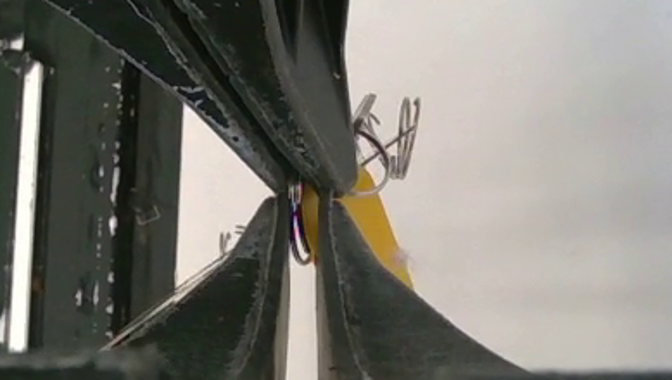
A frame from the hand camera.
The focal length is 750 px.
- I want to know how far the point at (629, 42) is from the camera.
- 17.7 inches
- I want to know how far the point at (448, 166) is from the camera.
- 17.5 inches
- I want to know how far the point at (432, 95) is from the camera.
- 17.5 inches
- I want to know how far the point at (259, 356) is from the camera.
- 3.1 inches
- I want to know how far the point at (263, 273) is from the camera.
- 4.0 inches
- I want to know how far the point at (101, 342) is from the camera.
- 16.9 inches
